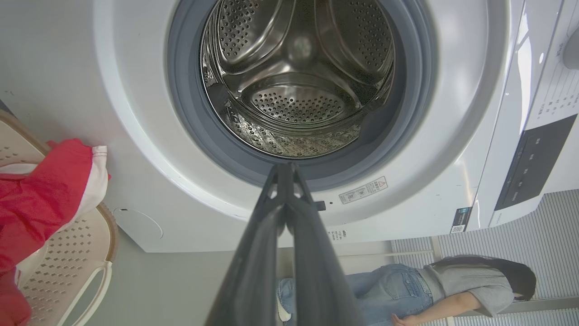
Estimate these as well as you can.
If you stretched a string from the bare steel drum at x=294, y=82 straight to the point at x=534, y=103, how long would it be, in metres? 0.523 metres
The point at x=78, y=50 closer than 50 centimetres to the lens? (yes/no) yes
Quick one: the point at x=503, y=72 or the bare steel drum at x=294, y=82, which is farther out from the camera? the bare steel drum at x=294, y=82
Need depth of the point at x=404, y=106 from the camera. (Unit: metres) 0.288 metres
